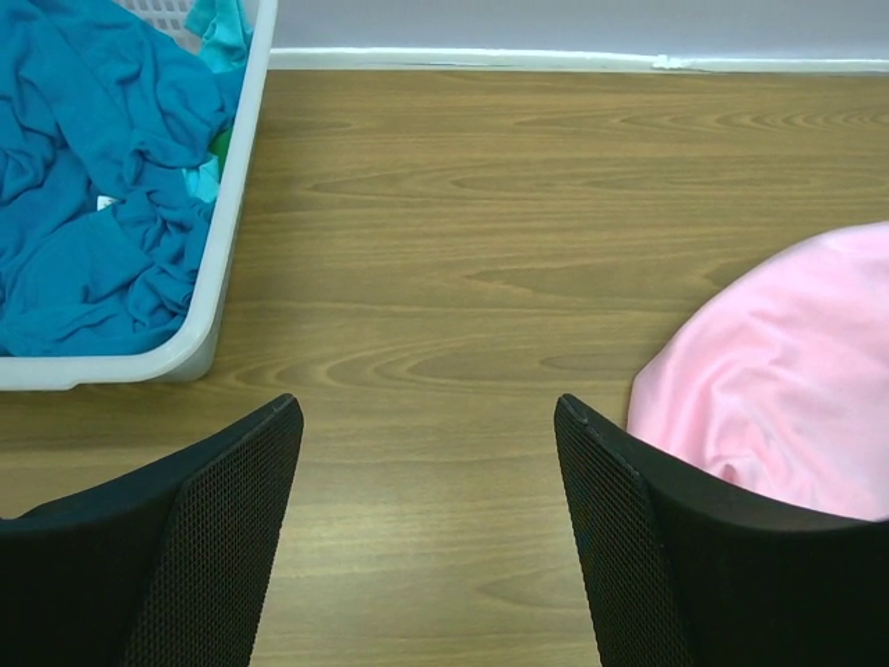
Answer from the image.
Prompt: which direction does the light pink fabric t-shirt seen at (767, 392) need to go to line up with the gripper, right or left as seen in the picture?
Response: left

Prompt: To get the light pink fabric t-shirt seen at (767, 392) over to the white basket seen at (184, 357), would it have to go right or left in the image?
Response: left

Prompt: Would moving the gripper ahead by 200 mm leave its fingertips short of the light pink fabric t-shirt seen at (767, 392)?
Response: no

